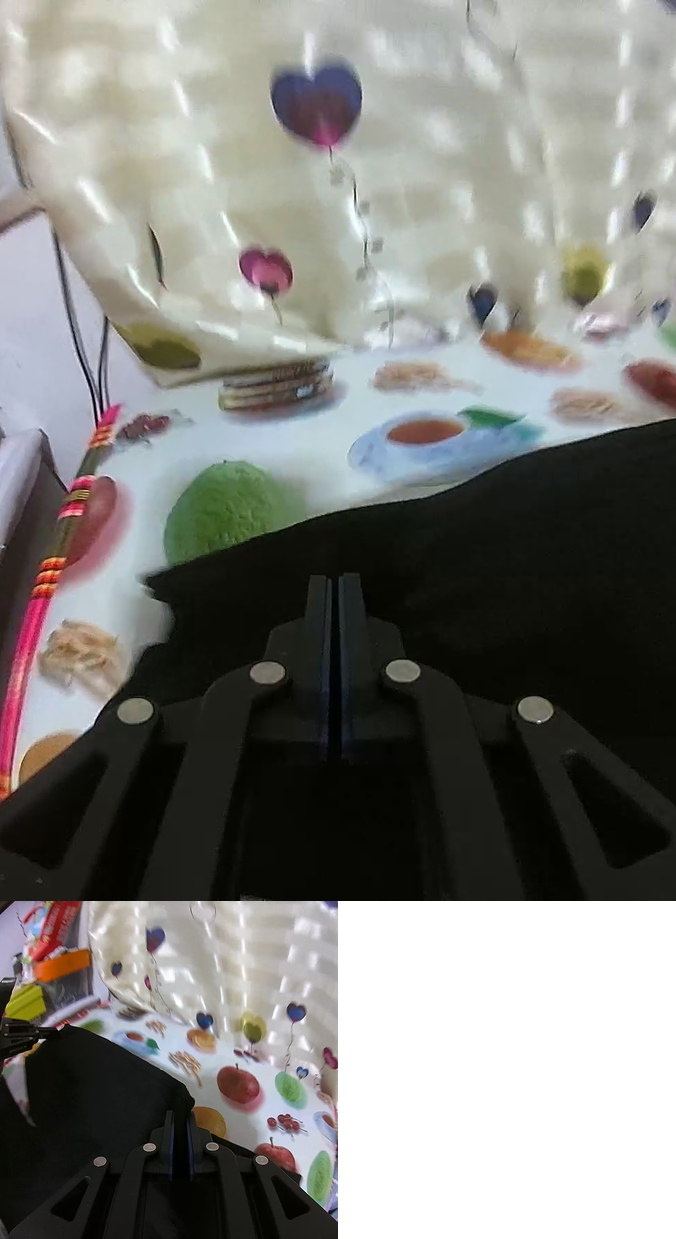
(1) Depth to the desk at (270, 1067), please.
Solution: about 296mm
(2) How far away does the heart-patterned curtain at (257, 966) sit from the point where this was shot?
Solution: about 220mm
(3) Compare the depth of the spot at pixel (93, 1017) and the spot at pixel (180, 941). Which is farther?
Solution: the spot at pixel (93, 1017)
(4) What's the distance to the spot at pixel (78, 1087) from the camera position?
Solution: about 150mm
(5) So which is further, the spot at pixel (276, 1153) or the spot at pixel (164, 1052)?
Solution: the spot at pixel (164, 1052)
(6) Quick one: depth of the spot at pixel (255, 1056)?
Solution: about 319mm
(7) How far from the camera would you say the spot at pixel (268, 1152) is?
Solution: about 169mm
